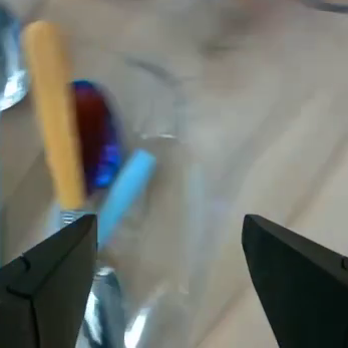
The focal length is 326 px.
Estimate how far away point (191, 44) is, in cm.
19.9
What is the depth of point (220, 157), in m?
0.212
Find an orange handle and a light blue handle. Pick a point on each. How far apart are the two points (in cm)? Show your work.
Orange handle: at (53, 116), depth: about 17.3 cm
Light blue handle: at (124, 186), depth: about 20.3 cm
Difference across the image: about 5.3 cm
Depth difference = 20.3 - 17.3 = 3.0 cm
Total distance = sqrt(difference across the image^2 + depth difference^2) = sqrt(5.3^2 + 3.0^2) = 6.1 cm
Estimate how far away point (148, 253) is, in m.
0.217
